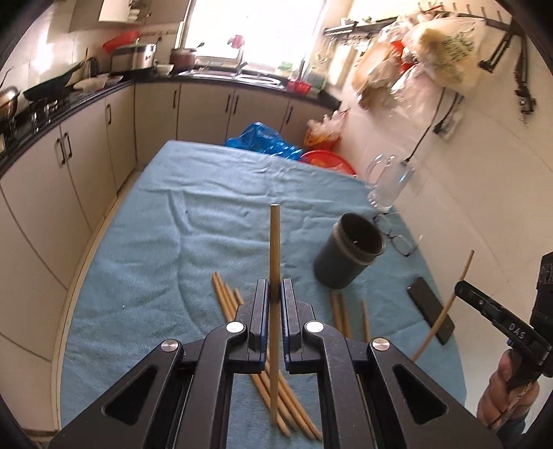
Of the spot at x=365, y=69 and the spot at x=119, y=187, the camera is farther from the spot at x=119, y=187.
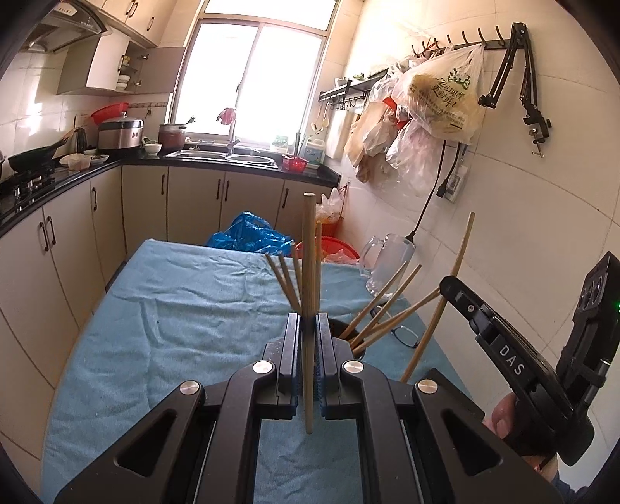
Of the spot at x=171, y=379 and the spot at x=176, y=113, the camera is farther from the spot at x=176, y=113.
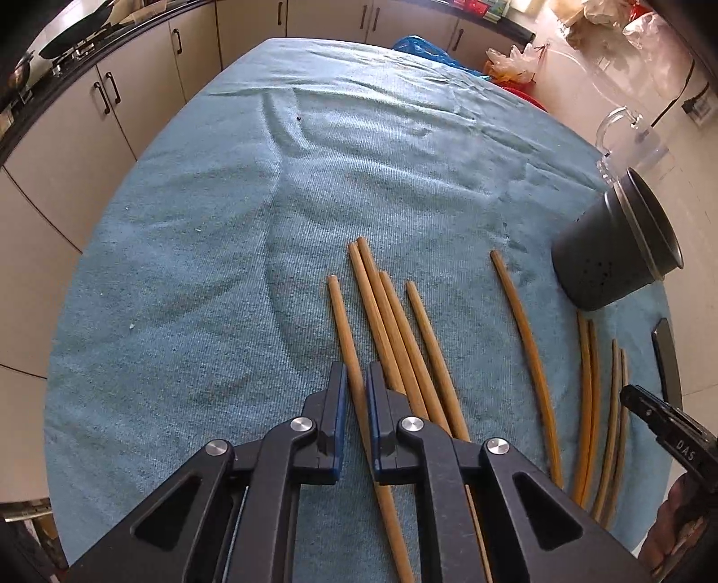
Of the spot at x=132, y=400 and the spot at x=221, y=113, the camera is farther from the spot at x=221, y=113.
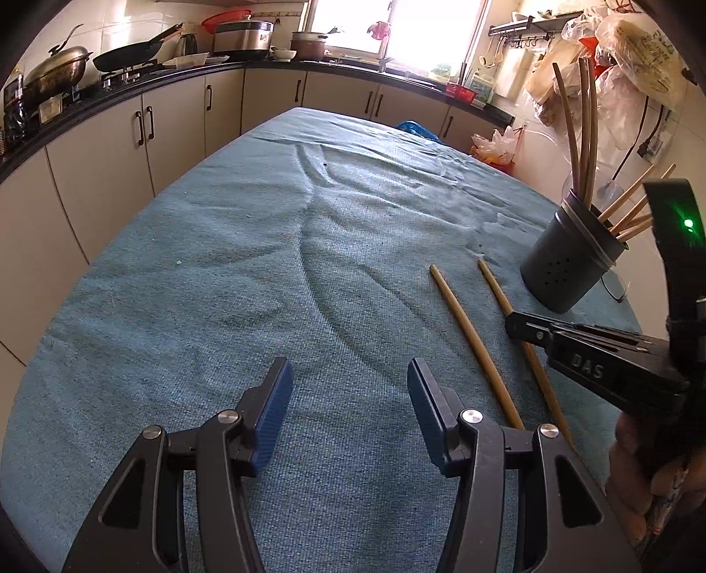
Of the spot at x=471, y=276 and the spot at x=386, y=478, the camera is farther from the spot at x=471, y=276.
